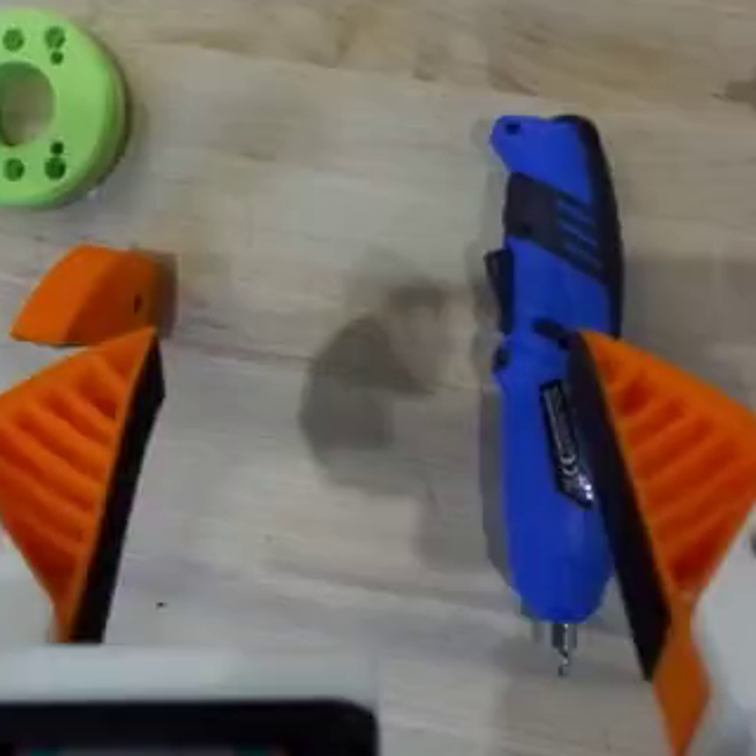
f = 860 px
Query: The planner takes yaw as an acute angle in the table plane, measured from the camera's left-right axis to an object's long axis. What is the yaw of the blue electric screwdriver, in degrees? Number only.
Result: 89
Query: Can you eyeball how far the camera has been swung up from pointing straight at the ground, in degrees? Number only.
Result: 6
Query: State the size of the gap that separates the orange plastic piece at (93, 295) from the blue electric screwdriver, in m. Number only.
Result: 0.14
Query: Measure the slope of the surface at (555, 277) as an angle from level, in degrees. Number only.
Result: 9
